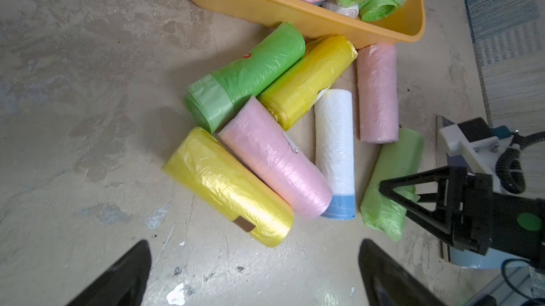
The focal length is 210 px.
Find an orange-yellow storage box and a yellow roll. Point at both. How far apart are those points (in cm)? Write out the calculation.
Orange-yellow storage box: at (259, 5), depth ~ 20.9 cm
Yellow roll: at (228, 186), depth ~ 18.4 cm
Difference across the image ~ 16.2 cm
Depth difference = 20.9 - 18.4 = 2.5 cm
Total distance = sqrt(difference across the image**2 + depth difference**2) = sqrt(16.2**2 + 2.5**2) = 16.4 cm
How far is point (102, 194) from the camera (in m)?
0.178
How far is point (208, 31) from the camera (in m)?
0.239
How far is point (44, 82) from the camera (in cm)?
17.0
